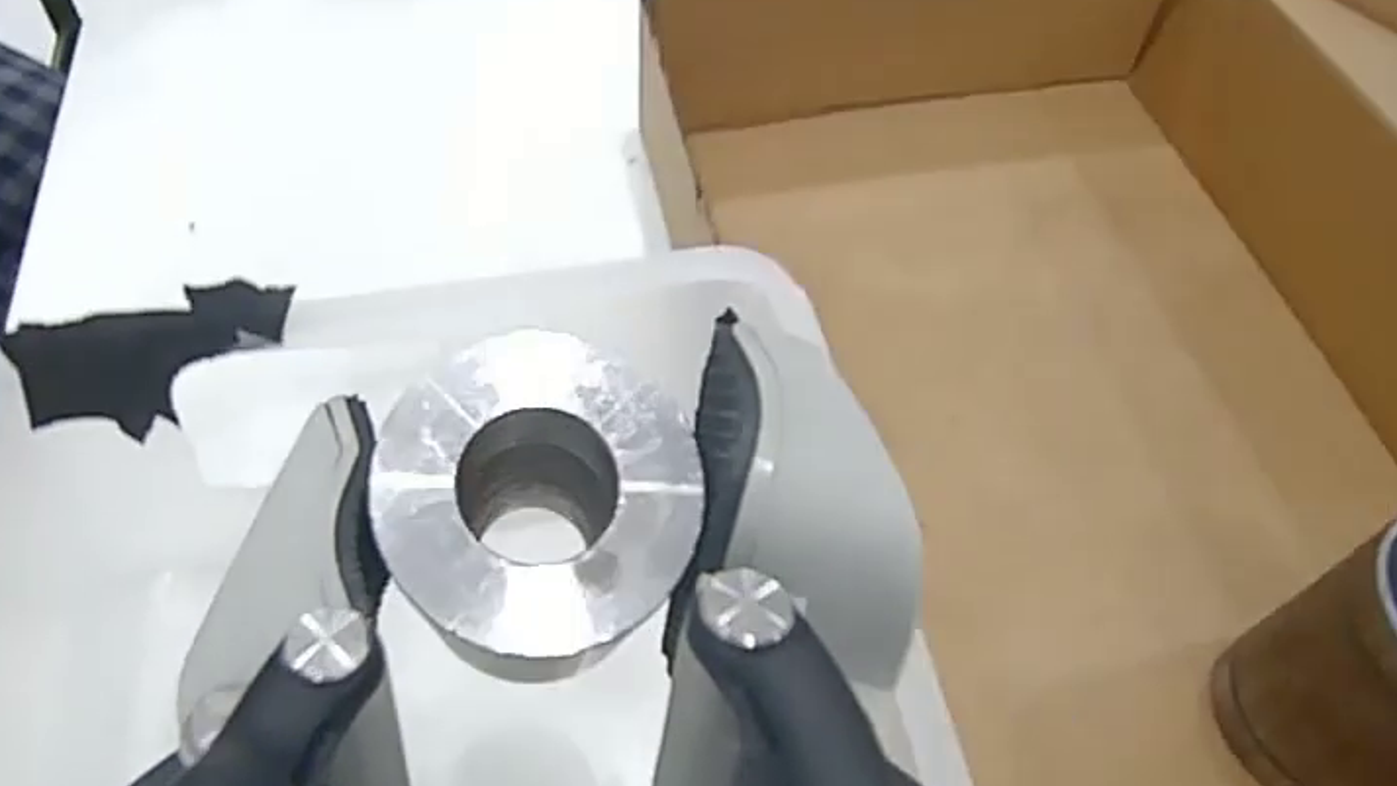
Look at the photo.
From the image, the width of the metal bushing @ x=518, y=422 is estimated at 3.7 centimetres.
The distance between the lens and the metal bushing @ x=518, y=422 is 11.2 centimetres.
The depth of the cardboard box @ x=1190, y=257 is 32.2 centimetres.
